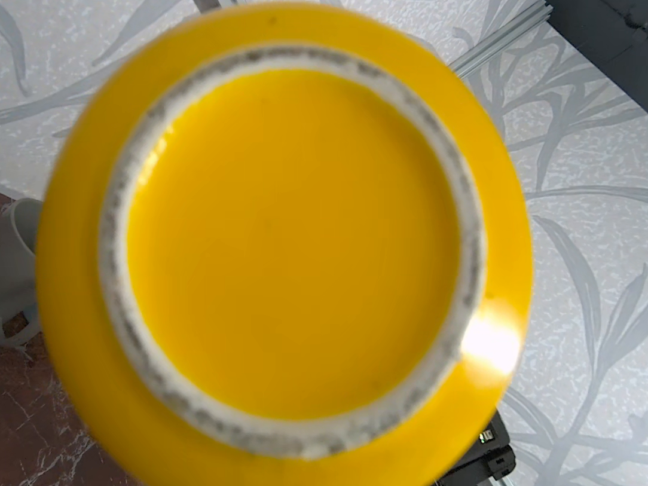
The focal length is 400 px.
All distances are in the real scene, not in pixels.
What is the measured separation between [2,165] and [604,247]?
996 millimetres

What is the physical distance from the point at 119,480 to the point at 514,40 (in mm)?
1050

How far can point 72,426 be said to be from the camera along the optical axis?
0.398m

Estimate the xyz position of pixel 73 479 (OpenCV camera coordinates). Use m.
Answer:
(-0.253, 0.224, 0.368)

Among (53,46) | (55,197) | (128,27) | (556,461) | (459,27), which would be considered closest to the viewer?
(55,197)

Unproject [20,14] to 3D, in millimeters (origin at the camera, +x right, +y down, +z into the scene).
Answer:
(-322, -228, 385)

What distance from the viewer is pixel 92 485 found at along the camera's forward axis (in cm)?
38.5

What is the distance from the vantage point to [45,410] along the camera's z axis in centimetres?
37.7

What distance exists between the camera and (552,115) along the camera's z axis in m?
0.892

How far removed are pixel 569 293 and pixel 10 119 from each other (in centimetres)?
93.2

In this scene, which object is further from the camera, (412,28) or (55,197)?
(412,28)

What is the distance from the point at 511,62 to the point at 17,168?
960 millimetres

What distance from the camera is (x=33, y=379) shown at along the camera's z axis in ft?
1.247

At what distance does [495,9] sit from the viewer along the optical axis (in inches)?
34.21

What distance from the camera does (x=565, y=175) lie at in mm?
861

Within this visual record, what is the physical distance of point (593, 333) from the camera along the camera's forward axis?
0.785 meters

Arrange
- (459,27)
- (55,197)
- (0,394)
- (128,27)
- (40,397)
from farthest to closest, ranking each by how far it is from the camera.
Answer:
(459,27), (128,27), (40,397), (0,394), (55,197)

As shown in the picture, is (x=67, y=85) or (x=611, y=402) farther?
(x=611, y=402)

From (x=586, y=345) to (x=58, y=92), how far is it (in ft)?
2.999

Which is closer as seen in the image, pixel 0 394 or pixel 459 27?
pixel 0 394

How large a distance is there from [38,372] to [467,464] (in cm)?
41.7

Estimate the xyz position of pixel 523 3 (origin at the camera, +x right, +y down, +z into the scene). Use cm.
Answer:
(39.5, -45.6, 90.5)

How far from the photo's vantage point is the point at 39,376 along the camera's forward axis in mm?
390
